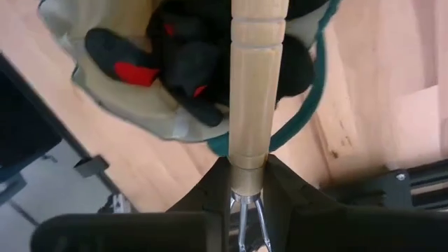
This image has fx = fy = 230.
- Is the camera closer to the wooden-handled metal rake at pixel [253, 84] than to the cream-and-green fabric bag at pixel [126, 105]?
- Yes
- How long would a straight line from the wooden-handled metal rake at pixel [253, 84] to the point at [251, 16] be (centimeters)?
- ~2.1 centimeters
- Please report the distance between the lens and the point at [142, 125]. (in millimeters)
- 151 millimeters, roughly.
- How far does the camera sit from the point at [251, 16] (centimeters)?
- 6.7 centimeters.
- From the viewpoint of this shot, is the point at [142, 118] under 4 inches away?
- No
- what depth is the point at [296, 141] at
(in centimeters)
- Estimated at 31.4 centimeters.
